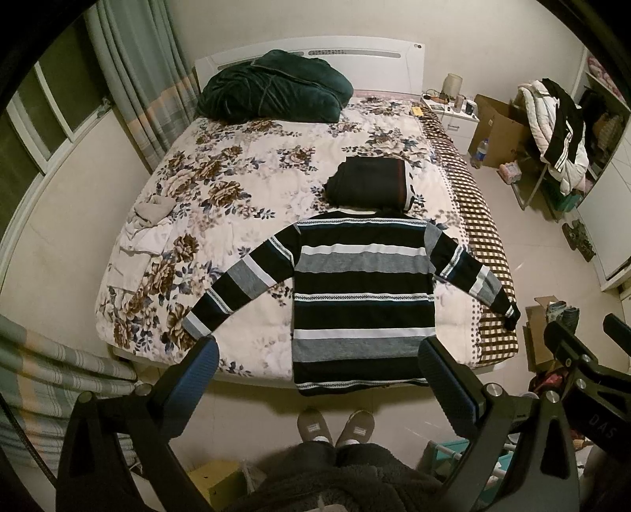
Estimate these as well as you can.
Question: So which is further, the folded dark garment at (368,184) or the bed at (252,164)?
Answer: The bed

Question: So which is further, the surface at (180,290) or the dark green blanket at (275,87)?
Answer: The dark green blanket at (275,87)

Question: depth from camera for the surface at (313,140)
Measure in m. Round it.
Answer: 1.08 meters

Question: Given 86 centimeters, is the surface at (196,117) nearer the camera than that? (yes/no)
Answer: No

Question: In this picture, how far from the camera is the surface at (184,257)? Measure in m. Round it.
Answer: 0.79 meters

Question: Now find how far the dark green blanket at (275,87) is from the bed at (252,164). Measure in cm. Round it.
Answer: 56 centimeters

